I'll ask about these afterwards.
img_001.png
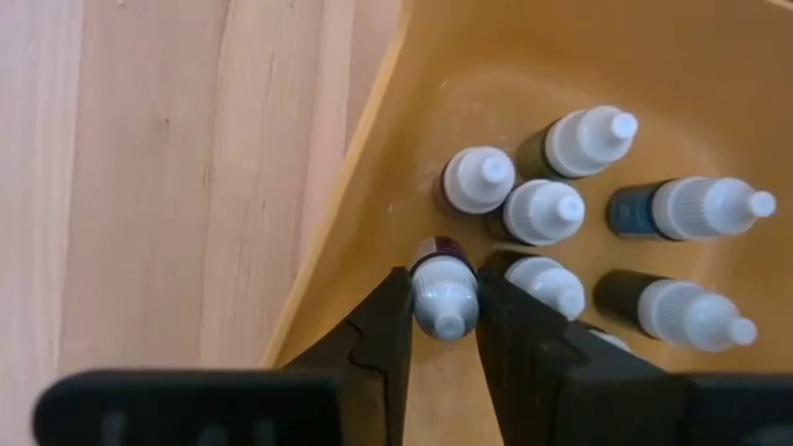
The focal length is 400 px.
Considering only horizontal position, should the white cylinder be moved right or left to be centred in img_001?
Left
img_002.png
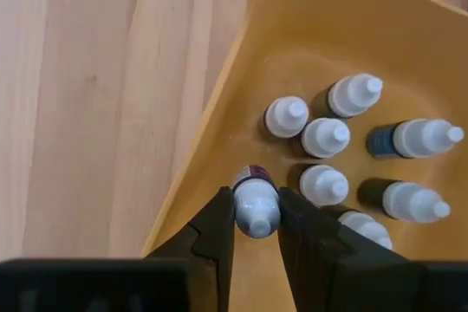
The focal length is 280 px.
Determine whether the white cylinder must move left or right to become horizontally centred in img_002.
Left
